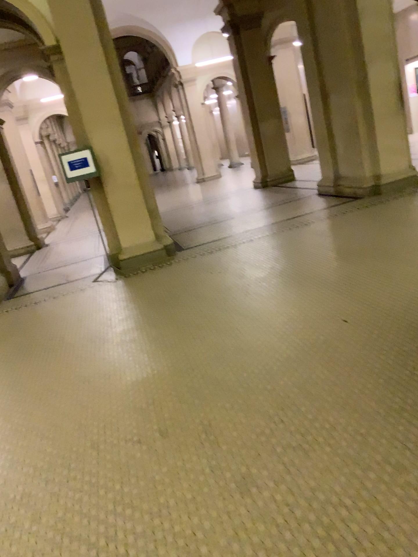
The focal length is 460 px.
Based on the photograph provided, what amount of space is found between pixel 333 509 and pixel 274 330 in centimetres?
180

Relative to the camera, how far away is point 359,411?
2.33 m

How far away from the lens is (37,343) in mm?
4516

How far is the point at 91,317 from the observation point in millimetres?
4902

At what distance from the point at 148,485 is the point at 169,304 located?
2601 millimetres

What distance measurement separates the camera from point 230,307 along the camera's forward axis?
4242 mm

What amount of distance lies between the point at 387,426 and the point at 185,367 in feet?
4.92

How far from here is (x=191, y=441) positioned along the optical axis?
2420 mm

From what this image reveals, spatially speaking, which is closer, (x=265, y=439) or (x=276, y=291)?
(x=265, y=439)

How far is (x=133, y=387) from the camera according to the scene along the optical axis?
10.4 feet

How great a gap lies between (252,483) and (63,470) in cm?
105

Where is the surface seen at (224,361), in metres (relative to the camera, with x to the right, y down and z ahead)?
(0.11, 0.62, 3.23)

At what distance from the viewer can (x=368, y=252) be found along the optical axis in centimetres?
476

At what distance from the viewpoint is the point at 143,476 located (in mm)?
2246

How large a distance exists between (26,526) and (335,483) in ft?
4.56

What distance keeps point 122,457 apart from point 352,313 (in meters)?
1.98

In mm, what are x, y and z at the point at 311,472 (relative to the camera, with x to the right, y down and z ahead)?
(449, 869, 2008)

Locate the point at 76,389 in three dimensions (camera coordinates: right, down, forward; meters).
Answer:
(-0.96, 0.85, 3.36)

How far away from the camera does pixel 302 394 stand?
2600 millimetres
